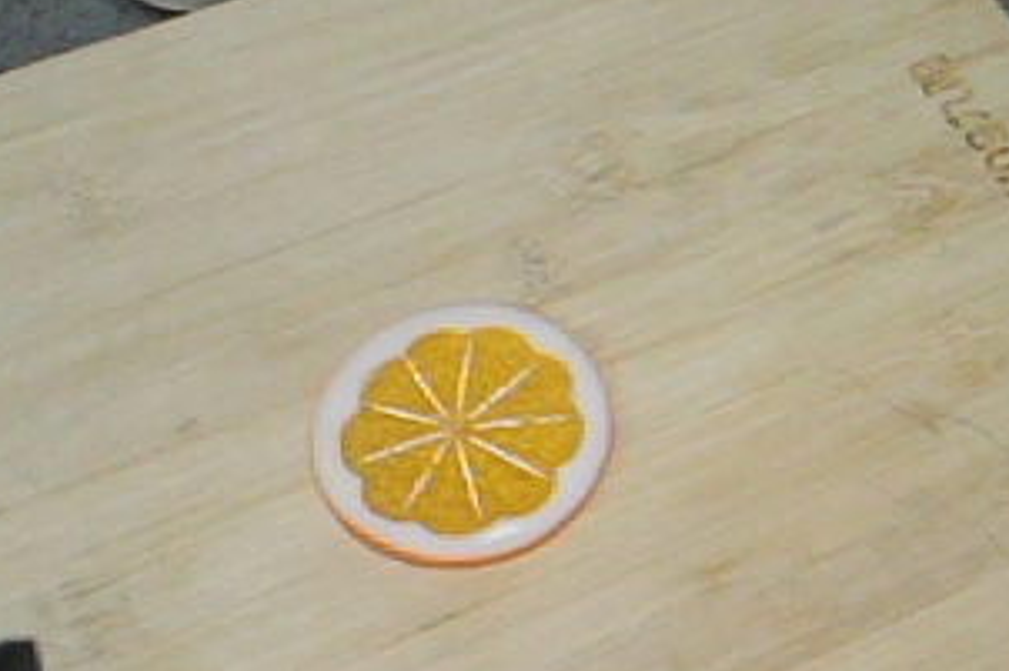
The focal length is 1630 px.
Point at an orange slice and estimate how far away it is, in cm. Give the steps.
Position in the image: (462, 418)
Edge pixels: (315, 433), (609, 433)
Size in pixels = 609 - 315 = 294 px
Actual size ≈ 5.6 cm
Distance from the camera = focal length × actual size / size in pixels = 1630 × 5.6 / 294 = 31.0 cm
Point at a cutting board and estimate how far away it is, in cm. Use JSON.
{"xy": [967, 485], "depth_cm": 31.6}
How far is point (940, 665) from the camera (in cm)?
29.7
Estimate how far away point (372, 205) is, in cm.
34.8
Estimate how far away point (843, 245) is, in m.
0.346
